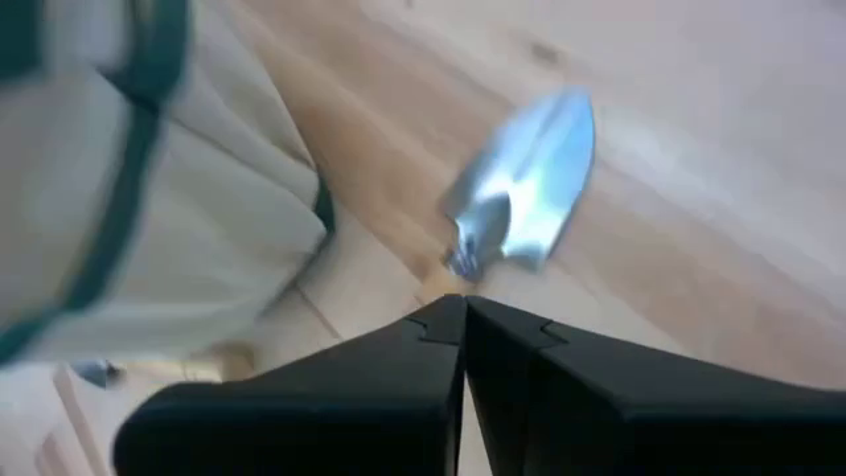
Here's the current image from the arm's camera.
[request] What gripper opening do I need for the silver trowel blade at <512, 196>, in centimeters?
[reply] Around 4.1 centimeters across.
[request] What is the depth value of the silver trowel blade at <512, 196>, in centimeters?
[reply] It's 16.5 centimeters away.
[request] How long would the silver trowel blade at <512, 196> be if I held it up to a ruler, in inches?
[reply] I make the silver trowel blade at <512, 196> about 2.8 inches.
